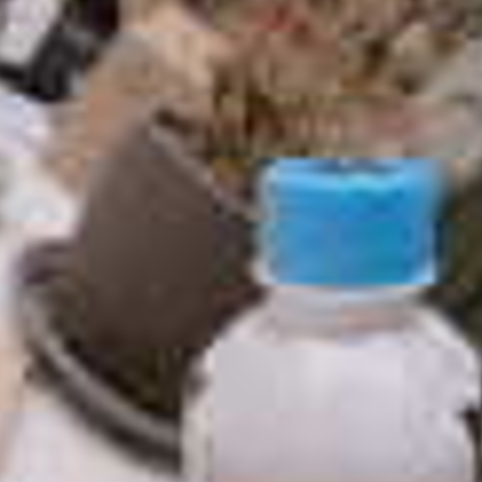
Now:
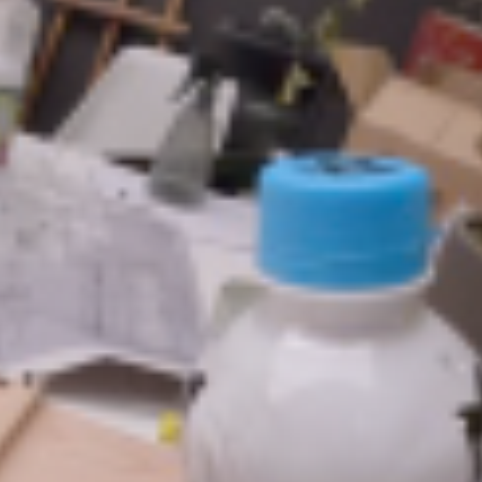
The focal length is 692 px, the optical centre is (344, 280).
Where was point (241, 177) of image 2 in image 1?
[39, 91]
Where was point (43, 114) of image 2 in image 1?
out of view
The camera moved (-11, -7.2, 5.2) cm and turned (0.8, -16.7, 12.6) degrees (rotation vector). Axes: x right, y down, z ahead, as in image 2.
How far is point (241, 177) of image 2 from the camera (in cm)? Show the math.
Match in image 1: (39, 91)
Lens distortion: too large to triangulate
Depth by eye ≈ 171.7 cm
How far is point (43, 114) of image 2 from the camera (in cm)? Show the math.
Match in image 1: out of view, so can't triangulate
Depth by eye ≈ 239.9 cm
